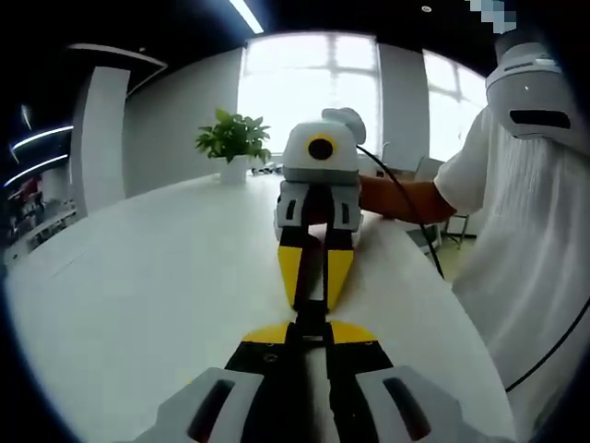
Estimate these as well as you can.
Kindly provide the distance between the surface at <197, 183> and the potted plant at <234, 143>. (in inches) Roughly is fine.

approx. 13 inches

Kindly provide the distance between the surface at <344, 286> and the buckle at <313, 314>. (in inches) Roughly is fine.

approx. 2 inches

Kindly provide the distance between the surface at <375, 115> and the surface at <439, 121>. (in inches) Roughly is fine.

approx. 34 inches

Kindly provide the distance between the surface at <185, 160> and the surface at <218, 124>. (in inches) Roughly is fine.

approx. 77 inches

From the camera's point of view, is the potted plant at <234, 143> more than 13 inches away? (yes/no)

yes

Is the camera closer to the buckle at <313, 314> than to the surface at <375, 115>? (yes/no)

yes

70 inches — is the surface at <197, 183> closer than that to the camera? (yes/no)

yes

